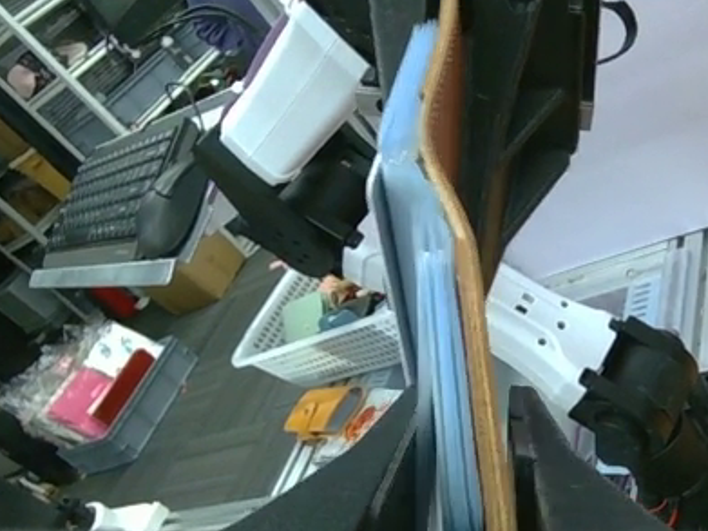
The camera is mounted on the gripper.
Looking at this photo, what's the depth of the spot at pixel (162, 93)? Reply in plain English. 15.7ft, roughly.
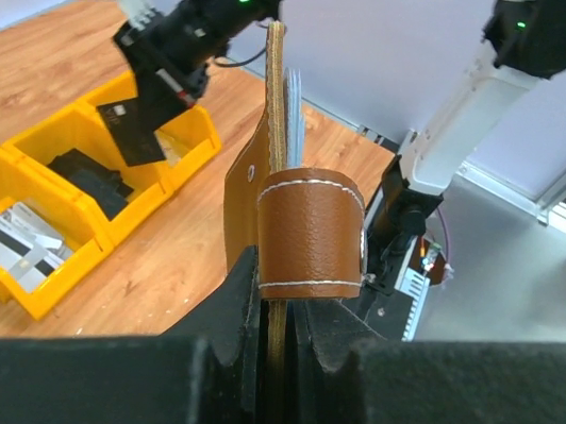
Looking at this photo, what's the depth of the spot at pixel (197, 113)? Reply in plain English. 2.3ft, roughly.
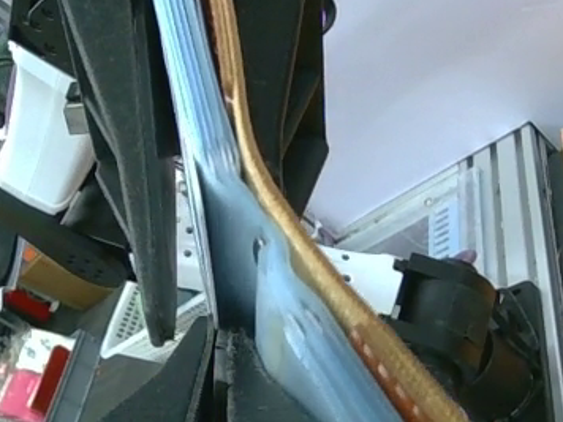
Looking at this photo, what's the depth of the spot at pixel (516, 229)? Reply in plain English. 2.1ft, roughly.
